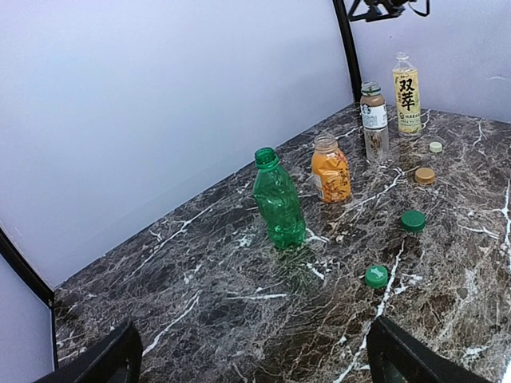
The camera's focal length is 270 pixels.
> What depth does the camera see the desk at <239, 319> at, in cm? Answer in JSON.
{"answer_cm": 33.2}
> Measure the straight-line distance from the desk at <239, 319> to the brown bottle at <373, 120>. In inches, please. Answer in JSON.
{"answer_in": 17.2}
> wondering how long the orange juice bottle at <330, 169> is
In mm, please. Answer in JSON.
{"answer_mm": 125}
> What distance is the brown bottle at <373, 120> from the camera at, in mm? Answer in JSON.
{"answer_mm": 495}
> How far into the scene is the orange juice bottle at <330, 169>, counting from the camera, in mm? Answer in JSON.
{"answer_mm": 440}
